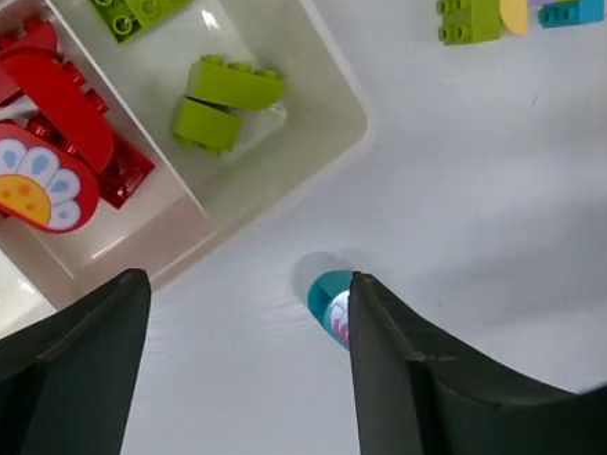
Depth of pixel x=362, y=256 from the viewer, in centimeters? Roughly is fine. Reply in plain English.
From the viewpoint of this photo, pixel x=362, y=256 is 38cm away.
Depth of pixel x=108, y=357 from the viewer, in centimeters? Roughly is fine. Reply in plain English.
From the viewpoint of this photo, pixel x=108, y=357 is 11cm away.
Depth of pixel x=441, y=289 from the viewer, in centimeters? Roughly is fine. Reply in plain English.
From the viewpoint of this photo, pixel x=441, y=289 is 41cm away.
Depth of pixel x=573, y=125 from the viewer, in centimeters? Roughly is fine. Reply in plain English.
From the viewpoint of this photo, pixel x=573, y=125 is 41cm away.
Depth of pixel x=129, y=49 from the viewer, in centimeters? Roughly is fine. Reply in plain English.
From the viewpoint of this photo, pixel x=129, y=49 is 29cm away.
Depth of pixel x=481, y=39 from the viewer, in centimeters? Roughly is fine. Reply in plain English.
From the viewpoint of this photo, pixel x=481, y=39 is 33cm away.
